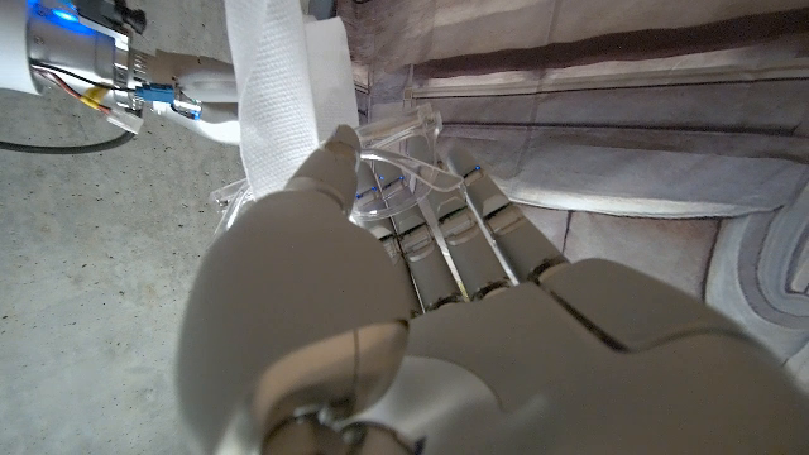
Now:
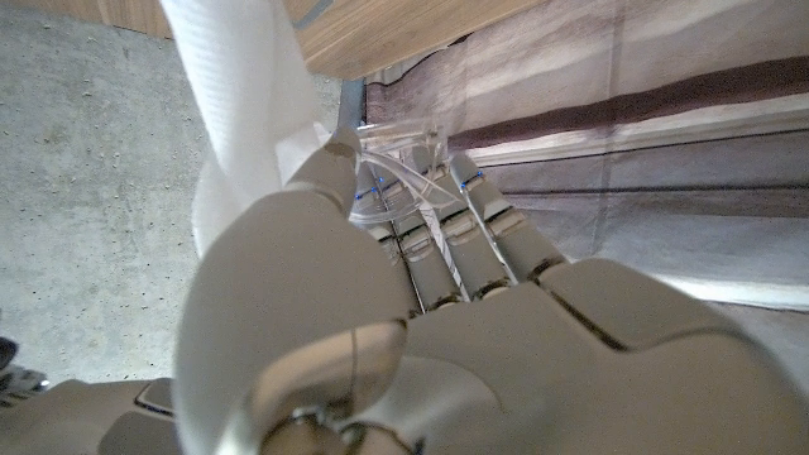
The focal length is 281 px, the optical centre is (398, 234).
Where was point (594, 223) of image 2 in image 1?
[520, 151]
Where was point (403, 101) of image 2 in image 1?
[374, 23]
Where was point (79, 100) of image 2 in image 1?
out of view
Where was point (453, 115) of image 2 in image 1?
[420, 43]
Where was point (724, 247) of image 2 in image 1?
[597, 170]
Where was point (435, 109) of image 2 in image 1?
[404, 34]
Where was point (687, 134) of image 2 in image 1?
[591, 82]
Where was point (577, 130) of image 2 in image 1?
[519, 71]
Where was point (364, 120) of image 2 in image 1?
hidden
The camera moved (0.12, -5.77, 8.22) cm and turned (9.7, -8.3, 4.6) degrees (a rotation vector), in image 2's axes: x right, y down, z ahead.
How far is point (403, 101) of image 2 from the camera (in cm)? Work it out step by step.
Match in image 1: (374, 23)
Lens distortion: small, but non-square pixels can throw off triangulation
Depth ≈ 73.4 cm
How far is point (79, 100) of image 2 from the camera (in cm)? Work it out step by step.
Match in image 1: out of view, so can't triangulate
Depth ≈ 50.0 cm
